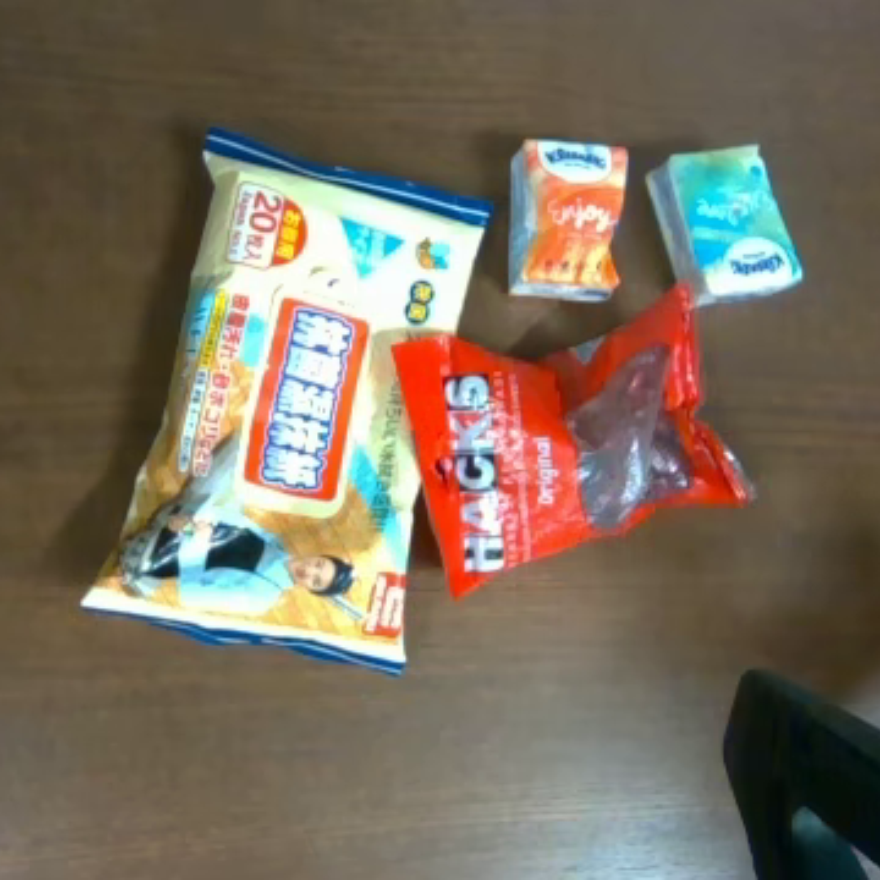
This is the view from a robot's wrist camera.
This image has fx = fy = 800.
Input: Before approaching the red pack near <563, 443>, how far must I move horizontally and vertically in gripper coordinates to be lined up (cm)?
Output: Go 9.7 cm right and 8.2 cm down.
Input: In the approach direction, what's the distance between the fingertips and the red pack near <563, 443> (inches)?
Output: About 9.6 in along the axis.
